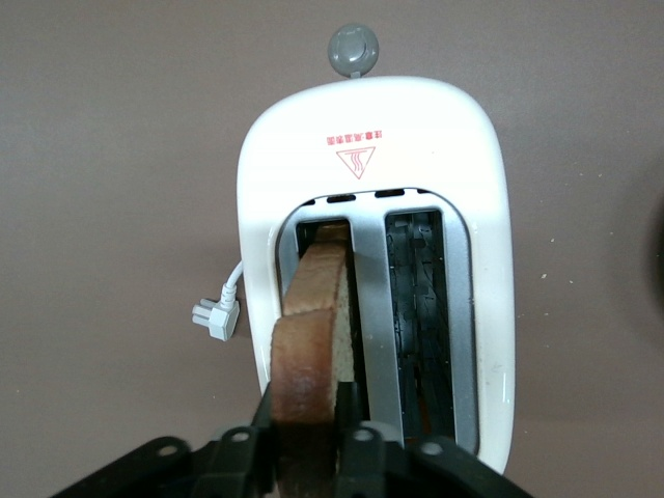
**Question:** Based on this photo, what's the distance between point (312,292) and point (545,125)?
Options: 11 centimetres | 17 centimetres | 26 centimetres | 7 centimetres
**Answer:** 26 centimetres

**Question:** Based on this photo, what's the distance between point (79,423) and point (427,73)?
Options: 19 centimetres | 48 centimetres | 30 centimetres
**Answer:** 48 centimetres

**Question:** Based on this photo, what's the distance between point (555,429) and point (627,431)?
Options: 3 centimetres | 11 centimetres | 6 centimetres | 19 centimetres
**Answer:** 6 centimetres

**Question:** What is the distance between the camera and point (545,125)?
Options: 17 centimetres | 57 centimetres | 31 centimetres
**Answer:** 31 centimetres

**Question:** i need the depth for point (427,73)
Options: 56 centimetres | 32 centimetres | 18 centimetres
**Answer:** 32 centimetres

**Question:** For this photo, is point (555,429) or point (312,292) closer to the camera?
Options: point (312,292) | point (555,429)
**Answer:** point (312,292)

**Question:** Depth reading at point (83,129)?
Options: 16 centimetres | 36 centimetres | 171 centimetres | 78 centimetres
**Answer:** 36 centimetres

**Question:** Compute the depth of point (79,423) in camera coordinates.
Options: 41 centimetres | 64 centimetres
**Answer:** 41 centimetres

